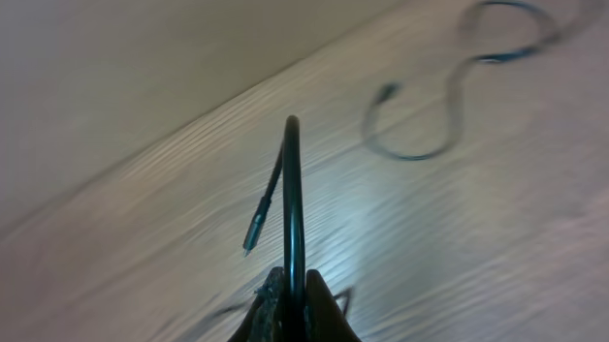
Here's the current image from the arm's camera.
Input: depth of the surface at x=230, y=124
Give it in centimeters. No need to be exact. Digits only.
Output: 49
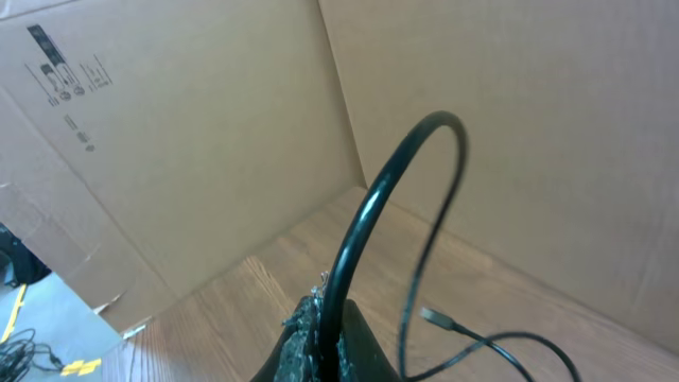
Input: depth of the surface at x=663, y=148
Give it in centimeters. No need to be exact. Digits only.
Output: 38
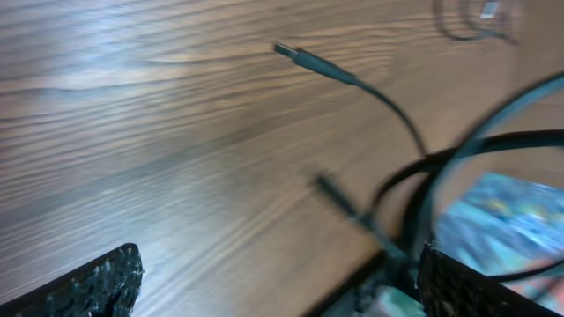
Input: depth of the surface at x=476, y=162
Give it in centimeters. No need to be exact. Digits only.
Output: 73
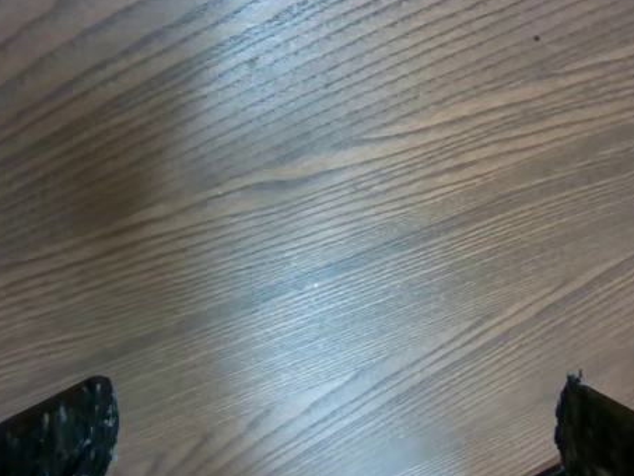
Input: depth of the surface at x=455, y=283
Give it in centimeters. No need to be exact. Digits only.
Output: 33
